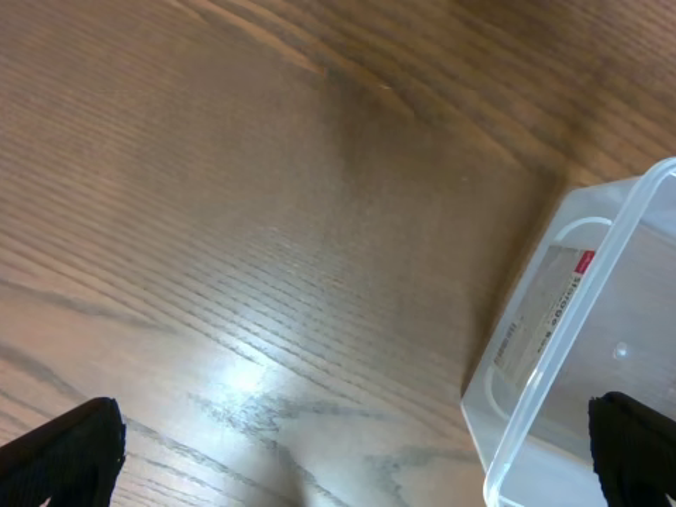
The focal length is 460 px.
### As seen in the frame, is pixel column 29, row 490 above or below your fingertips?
below

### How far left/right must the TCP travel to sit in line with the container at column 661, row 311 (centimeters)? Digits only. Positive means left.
-19.4

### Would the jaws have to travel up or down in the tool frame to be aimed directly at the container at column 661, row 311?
down

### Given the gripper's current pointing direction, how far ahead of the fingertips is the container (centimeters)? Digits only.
18.7

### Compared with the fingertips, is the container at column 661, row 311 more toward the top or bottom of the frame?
top

